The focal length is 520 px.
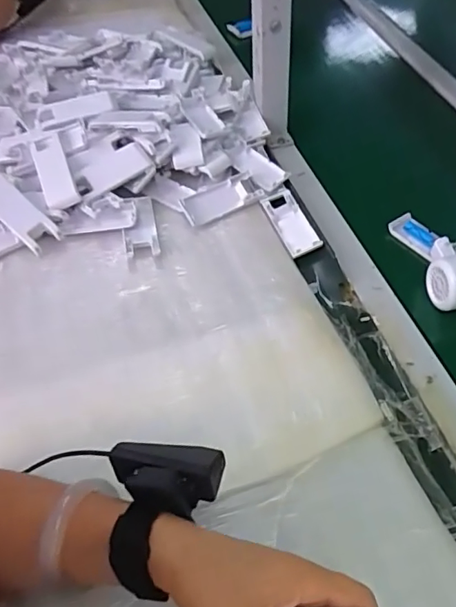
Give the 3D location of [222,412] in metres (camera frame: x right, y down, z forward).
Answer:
(-0.003, 0.100, 0.462)

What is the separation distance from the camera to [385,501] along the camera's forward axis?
0.40 meters

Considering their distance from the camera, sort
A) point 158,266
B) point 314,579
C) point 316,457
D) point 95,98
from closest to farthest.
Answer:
1. point 314,579
2. point 316,457
3. point 158,266
4. point 95,98

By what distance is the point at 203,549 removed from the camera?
287 millimetres

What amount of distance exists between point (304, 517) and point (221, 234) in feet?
1.15

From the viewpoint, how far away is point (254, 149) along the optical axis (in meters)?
0.72

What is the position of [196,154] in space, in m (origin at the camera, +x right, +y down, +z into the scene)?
(-0.033, -0.182, 0.683)

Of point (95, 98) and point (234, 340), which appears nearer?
point (234, 340)

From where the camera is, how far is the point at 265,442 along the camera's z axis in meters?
0.44

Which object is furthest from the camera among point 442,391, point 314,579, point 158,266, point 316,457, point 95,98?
point 95,98

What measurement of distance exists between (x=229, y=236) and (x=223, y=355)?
0.18 m

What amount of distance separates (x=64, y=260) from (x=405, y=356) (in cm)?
39.2

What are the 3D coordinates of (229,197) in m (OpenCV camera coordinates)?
(0.007, -0.128, 0.667)

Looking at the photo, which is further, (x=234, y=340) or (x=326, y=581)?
(x=234, y=340)

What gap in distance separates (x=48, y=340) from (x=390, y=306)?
0.36m

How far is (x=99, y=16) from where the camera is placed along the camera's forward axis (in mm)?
1089

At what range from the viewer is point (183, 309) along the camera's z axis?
0.55m

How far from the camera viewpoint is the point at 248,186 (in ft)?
2.22

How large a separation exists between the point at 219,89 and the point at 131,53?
0.545 ft

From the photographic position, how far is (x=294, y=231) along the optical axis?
0.64m

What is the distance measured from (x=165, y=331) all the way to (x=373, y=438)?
0.23 m

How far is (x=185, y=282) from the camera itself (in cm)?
58.4

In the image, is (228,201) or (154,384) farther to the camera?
(228,201)
